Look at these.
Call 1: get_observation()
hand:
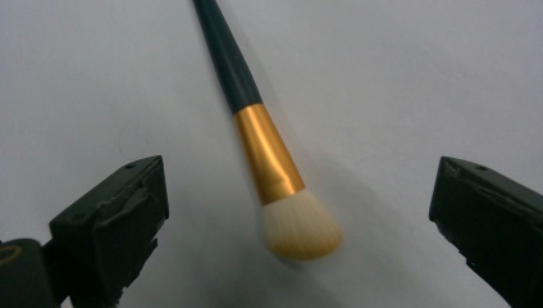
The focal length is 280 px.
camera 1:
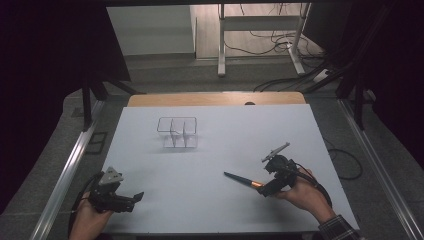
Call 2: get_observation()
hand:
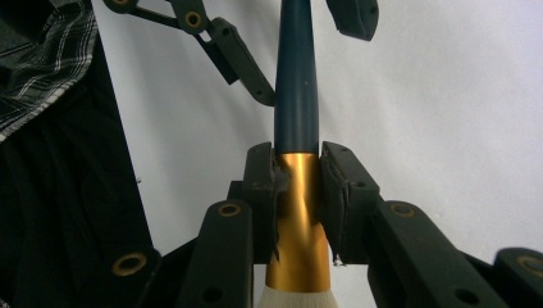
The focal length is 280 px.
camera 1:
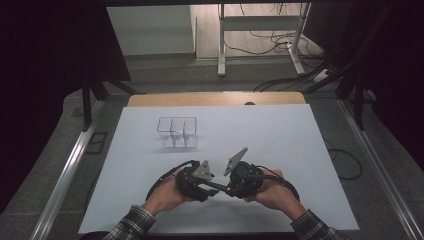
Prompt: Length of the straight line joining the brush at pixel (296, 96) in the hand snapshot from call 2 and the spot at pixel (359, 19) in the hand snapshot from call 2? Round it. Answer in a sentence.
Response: It comes to 2 in.

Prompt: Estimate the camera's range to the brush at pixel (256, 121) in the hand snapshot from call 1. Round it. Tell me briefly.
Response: Estimated at 5 in.

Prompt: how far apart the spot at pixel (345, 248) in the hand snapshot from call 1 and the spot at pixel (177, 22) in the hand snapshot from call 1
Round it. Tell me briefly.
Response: 6 in or so.

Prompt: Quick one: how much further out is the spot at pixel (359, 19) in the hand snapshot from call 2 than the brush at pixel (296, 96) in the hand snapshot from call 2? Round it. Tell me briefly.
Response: Roughly 1 in farther from the camera.

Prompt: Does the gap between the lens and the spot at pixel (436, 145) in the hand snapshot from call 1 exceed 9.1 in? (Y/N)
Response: N

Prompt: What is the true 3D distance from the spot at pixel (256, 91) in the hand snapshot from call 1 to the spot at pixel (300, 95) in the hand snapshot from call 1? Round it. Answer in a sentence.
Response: It's about 1 in.

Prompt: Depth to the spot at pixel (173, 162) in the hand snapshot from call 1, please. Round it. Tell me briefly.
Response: 6 in, roughly.

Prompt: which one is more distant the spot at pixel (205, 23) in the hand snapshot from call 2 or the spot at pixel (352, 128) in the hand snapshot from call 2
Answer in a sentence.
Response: The spot at pixel (352, 128) in the hand snapshot from call 2 is the more distant one.

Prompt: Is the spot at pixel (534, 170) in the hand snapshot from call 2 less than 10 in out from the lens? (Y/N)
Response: Y

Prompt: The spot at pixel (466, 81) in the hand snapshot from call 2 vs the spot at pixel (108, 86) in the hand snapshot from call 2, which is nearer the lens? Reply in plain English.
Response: Going with the spot at pixel (466, 81) in the hand snapshot from call 2.

